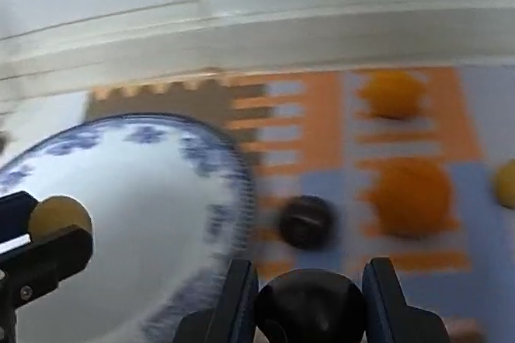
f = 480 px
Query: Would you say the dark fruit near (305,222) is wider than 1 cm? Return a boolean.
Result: true
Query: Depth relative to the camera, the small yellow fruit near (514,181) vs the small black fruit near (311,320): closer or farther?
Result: farther
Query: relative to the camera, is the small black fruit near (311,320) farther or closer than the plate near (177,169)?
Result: closer
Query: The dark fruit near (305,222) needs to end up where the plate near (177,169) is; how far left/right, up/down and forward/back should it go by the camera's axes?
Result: left 7.9 cm, up 2.1 cm, forward 6.1 cm
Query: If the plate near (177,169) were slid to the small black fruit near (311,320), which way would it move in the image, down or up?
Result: down
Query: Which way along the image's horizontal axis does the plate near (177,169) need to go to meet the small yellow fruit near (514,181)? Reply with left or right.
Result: right
